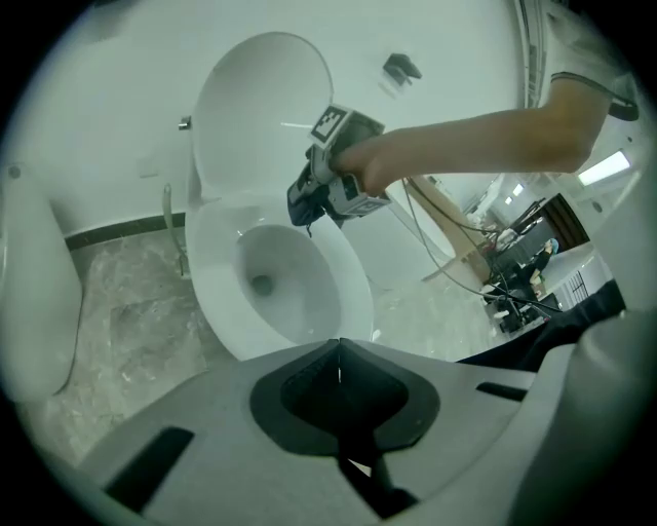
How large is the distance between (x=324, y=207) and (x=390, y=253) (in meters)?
0.665

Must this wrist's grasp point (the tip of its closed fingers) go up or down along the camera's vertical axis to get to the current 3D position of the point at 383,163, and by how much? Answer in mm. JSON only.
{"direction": "up", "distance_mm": 175}

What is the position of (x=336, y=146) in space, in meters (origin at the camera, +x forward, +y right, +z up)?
(0.178, 0.003, 0.155)

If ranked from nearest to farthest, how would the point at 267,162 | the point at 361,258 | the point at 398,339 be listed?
1. the point at 267,162
2. the point at 398,339
3. the point at 361,258

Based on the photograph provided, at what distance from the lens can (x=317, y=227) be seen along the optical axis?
16.27 inches

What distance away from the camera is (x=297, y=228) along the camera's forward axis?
1.333 ft

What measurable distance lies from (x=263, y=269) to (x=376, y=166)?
48.2 centimetres

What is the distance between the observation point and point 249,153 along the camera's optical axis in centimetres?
30.7

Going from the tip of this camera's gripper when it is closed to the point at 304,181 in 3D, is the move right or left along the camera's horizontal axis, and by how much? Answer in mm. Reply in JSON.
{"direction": "left", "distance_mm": 57}

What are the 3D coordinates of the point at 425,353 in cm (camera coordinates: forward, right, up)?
(84.0, 59.2, -58.9)

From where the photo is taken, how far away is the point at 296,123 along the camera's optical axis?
312 millimetres

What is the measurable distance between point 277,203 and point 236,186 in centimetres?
11.8

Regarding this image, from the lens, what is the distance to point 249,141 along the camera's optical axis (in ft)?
0.940

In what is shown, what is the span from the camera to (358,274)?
14.34 inches

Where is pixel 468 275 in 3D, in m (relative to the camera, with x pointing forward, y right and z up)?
(2.172, 2.300, -0.215)

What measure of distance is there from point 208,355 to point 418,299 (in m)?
1.316

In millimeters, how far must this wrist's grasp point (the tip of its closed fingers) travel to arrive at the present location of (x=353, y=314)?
213

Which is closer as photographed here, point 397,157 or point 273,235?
point 397,157

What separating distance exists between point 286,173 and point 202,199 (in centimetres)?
23.2

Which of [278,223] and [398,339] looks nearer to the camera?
[278,223]

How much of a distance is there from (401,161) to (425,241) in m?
0.629

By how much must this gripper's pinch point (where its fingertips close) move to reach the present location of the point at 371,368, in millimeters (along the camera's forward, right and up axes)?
(-37, 12, -3)

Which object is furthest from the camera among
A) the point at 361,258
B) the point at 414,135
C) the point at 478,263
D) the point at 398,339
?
the point at 478,263

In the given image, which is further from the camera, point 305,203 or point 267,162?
point 267,162

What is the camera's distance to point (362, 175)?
18.8 cm

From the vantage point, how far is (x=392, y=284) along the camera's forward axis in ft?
3.103

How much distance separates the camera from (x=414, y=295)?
1131 mm
